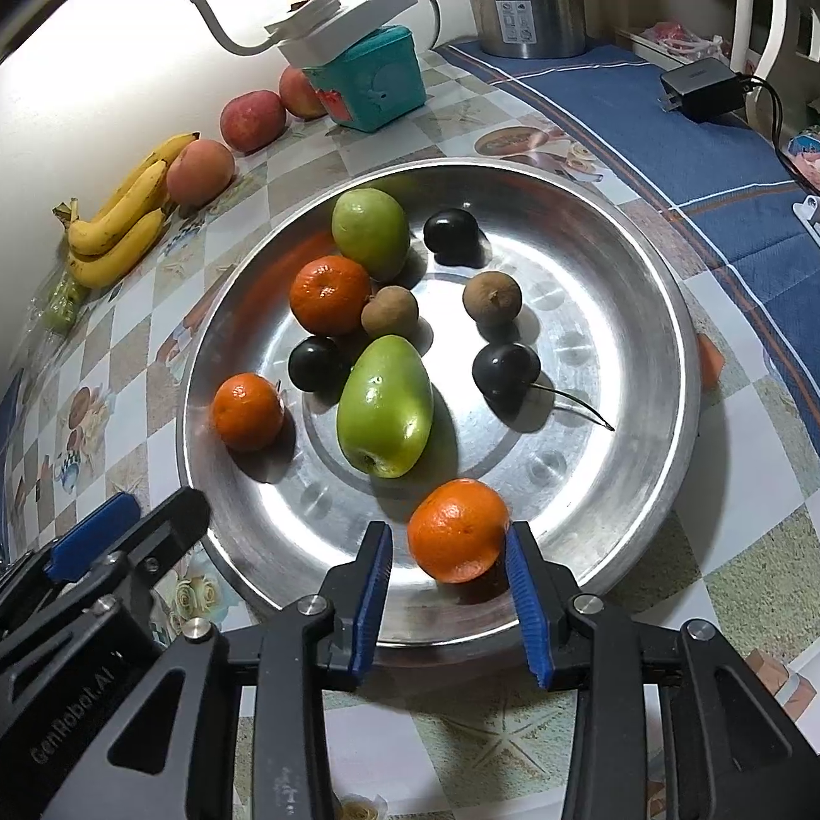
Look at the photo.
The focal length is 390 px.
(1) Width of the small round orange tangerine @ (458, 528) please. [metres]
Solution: 0.036 m
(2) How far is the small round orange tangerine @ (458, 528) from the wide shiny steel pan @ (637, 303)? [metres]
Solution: 0.115 m
